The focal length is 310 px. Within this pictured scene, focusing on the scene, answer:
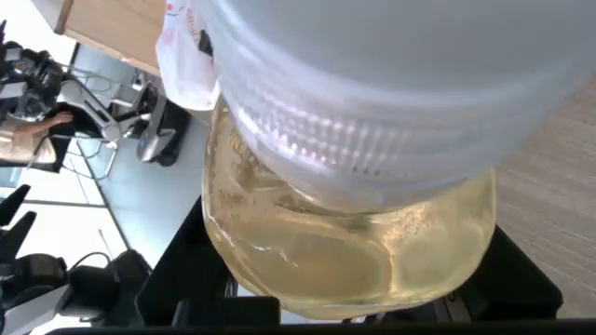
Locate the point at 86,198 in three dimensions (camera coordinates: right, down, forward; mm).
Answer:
(-1826, 276, 2607)

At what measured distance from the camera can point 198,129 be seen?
1.94 meters

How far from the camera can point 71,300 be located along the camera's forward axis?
484mm

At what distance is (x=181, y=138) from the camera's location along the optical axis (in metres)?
2.03

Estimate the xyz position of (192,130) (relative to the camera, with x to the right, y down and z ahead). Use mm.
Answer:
(-687, -236, 1986)

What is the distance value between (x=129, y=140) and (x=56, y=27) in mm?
2064

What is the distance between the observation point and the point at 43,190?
249.5cm

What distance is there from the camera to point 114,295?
1.723 feet

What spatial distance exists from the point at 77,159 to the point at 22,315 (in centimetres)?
312.5

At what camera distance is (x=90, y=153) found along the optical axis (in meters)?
3.04

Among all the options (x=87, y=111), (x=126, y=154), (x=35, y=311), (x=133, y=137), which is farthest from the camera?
(x=126, y=154)

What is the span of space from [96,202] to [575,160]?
10.138 feet

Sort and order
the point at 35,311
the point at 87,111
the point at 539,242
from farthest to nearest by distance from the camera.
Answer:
the point at 87,111 → the point at 35,311 → the point at 539,242

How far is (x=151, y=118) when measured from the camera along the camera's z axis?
6.350 ft

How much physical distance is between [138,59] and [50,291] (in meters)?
0.65

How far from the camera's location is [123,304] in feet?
1.72

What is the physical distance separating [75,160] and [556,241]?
3.61 metres

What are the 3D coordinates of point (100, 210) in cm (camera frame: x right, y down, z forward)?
(-165.9, 37.0, 253.8)

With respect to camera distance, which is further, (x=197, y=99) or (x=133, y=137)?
(x=133, y=137)

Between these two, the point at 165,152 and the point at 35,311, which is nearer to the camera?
the point at 35,311

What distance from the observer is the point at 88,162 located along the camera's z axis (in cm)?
305.2

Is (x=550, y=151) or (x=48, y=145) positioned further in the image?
(x=48, y=145)

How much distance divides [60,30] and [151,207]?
1617 mm
